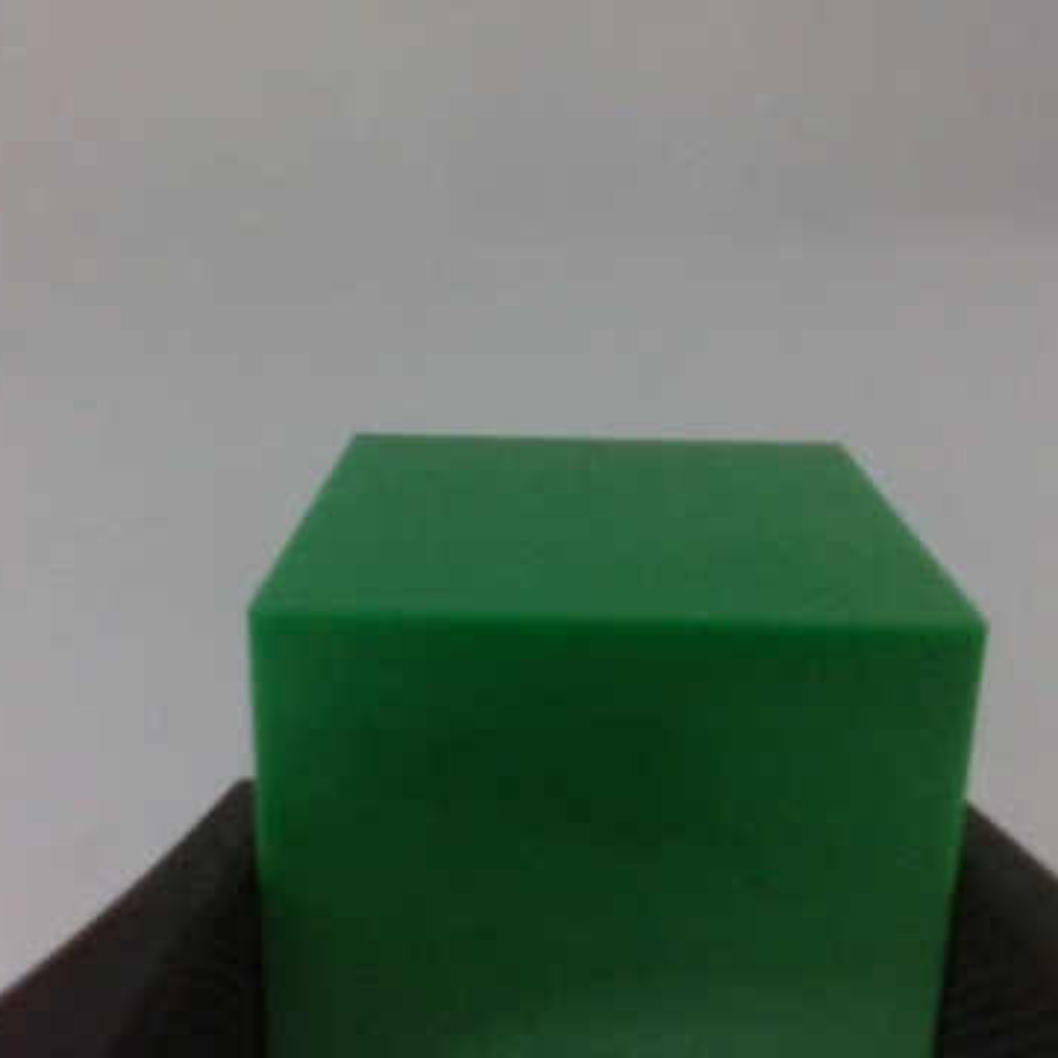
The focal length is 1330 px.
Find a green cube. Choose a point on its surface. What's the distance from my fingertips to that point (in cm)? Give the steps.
Where the fingertips would meet: pixel (593, 881), depth ≈ 11.9 cm
Green cube: pixel (621, 645), depth ≈ 9.9 cm
Forward = object depth − fingertip depth = 9.9 − 11.9 = -2.0 cm
Right of the fingertips ≈ 0.1 cm
Down from the fingertips ≈ -2.3 cm
Straight-line distance = √(forward² + right² + down²) = √((-2.0)² + 0.1² + (-2.3)²) = 3.0 cm
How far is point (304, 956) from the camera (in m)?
0.105
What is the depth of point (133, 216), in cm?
23.5
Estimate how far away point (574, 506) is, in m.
0.129
